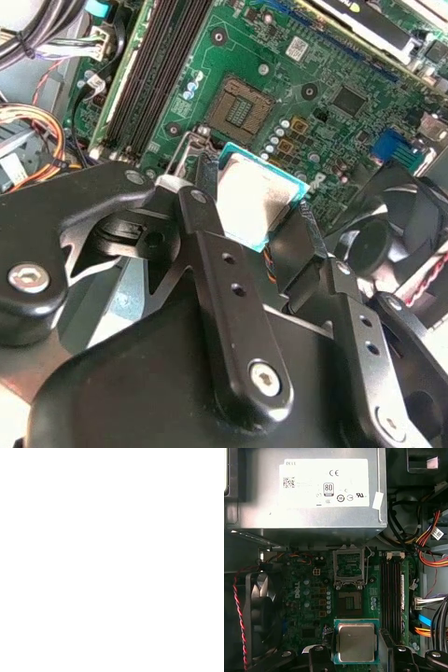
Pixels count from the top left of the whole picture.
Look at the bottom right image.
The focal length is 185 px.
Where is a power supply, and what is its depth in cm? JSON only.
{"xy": [309, 494], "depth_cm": 16.2}
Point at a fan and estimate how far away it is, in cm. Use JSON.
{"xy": [261, 611], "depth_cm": 18.7}
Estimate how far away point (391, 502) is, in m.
0.32
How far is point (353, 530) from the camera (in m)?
0.18
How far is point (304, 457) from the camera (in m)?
0.16
